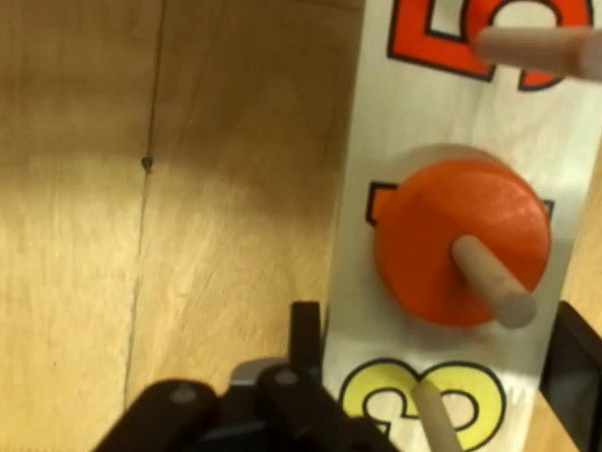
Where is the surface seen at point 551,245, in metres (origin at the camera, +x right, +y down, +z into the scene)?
(0.057, 0.004, 0.148)

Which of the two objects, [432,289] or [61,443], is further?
[61,443]

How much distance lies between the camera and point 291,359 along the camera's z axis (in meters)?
0.13

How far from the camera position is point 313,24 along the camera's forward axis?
0.24m

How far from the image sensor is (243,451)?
11.5 centimetres

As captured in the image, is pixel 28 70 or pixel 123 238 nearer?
pixel 28 70

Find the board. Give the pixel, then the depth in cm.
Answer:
(425, 120), 13.9 cm

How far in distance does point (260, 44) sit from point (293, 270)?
0.09 metres

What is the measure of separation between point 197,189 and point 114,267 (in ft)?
0.15

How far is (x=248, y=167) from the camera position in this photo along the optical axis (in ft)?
0.85

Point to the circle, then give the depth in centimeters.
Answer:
(425, 241), 13.9 centimeters

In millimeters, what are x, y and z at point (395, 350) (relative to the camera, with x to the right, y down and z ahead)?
(23, 30, 154)

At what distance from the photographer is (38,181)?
25.1cm

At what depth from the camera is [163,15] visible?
0.24 metres

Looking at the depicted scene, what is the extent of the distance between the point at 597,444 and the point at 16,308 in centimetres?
22.2

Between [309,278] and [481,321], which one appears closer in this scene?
[481,321]

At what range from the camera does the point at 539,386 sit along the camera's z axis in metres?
0.16

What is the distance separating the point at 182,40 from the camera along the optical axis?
0.790ft

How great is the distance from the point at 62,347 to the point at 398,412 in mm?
169
